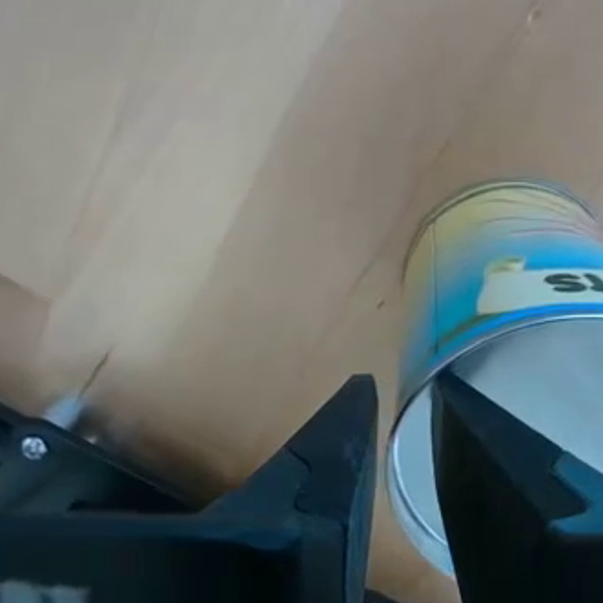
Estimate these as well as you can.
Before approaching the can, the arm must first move 2.2 centimetres right and 1.9 centimetres up.
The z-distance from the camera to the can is 10.0 centimetres.
